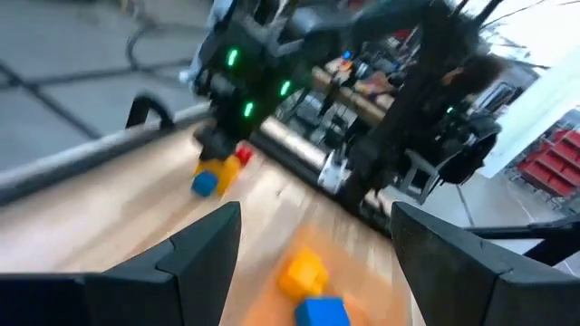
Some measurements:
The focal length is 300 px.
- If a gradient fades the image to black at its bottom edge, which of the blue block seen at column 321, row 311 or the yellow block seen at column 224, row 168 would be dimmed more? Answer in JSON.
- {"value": "the blue block"}
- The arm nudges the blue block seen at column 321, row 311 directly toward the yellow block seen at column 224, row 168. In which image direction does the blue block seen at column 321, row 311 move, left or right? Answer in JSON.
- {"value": "left"}
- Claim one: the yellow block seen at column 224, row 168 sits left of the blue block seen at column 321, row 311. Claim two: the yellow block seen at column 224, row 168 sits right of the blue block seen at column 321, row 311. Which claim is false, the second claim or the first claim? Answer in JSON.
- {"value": "the second claim"}
